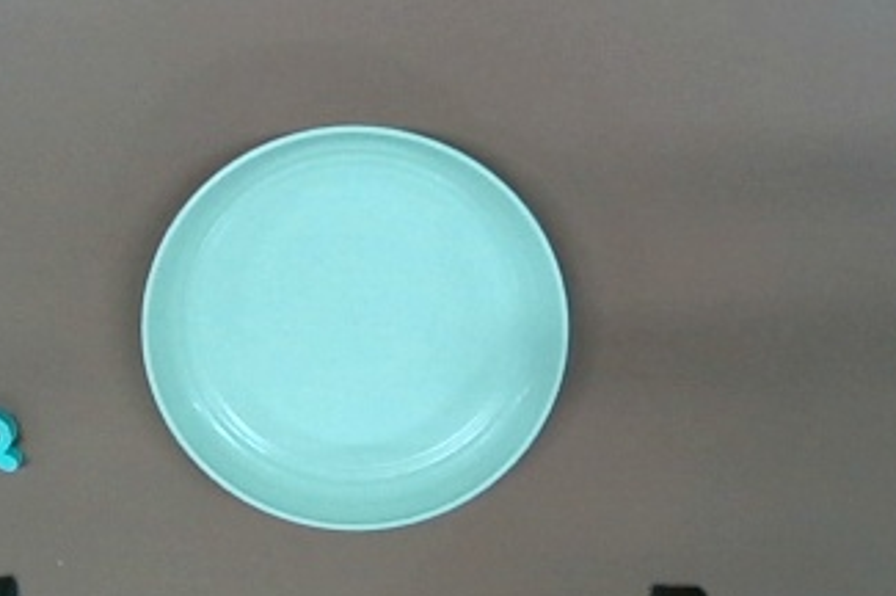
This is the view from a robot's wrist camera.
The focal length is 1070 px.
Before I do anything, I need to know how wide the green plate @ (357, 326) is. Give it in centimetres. 19.9 centimetres, roughly.
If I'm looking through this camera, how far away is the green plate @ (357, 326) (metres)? Close to 0.518 metres.
